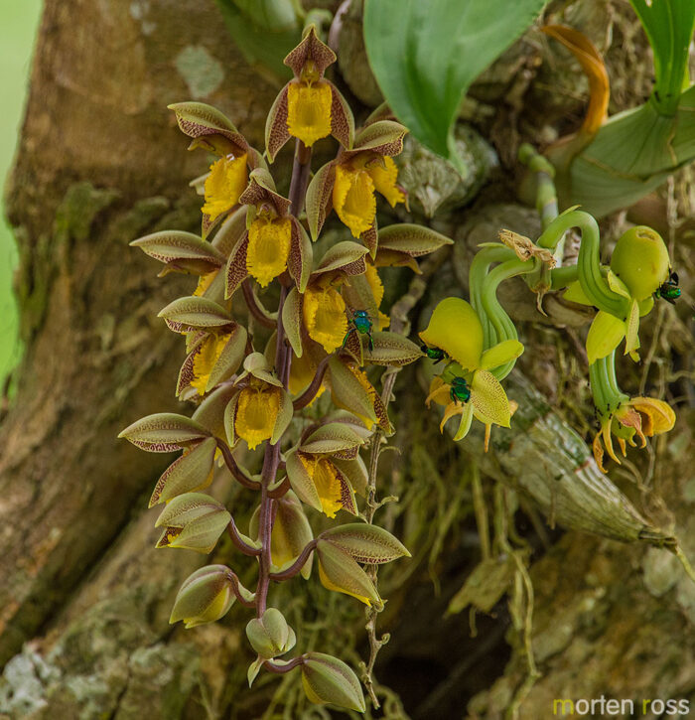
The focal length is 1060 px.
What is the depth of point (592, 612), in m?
0.653
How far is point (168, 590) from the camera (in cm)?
59.3
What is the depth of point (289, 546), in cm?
46.0
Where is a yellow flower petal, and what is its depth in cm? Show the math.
Position in the image: (456, 332)
Edge pixels: (439, 303), (477, 368)
Size in pixels = sqrt((477 - 439)^2 + (368 - 303)^2) = 75 px
True size ≈ 3.0 cm
Distance from the camera = focal length * true size / size in pixels = 1060 * 3.0 / 75 = 42.4 cm
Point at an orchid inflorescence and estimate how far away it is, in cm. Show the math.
Position in the image: (340, 354)
Edge pixels: (210, 622), (404, 130)
Size in pixels = sqrt((404 - 210)^2 + (622 - 130)^2) = 529 px
True size ≈ 22.2 cm
Distance from the camera = focal length * true size / size in pixels = 1060 * 22.2 / 529 = 44.5 cm
